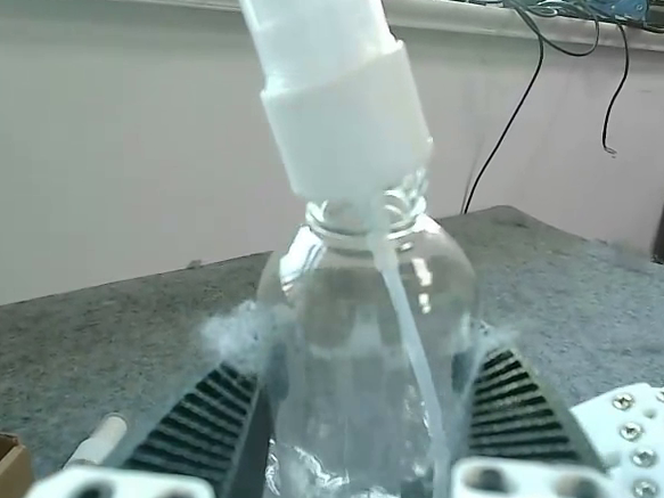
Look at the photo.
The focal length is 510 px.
Prompt: Does the gap between the lens and the bottle located at (358,320) exceed 20 centimetres? Return JSON.
Response: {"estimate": false}

Prompt: How far from the camera would you say the spot at (517,31) is (centimeters)? Round it. Return JSON.
Response: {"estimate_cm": 68}

Prompt: Quick check: how far is the spot at (493,182) from the spot at (308,443) (centimeters)? Round it. Return JSON.
Response: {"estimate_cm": 72}

